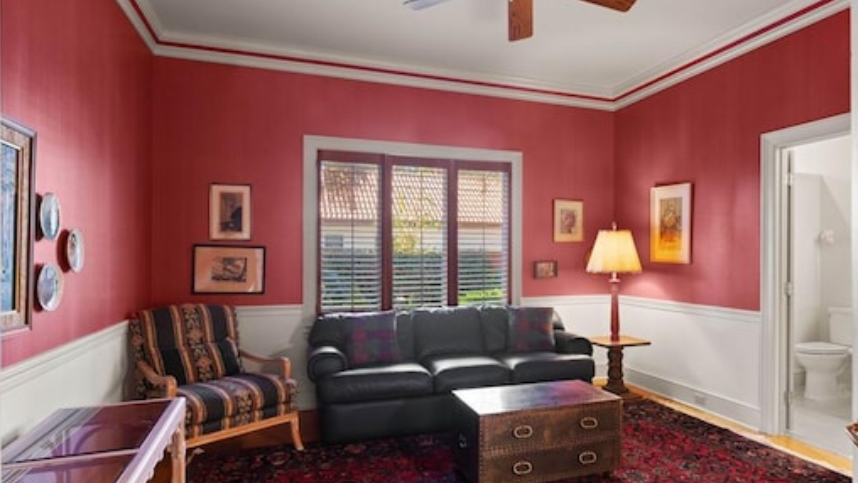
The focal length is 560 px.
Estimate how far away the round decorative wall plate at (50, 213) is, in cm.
243.8
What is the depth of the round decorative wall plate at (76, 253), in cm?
273.2
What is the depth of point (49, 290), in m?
2.42
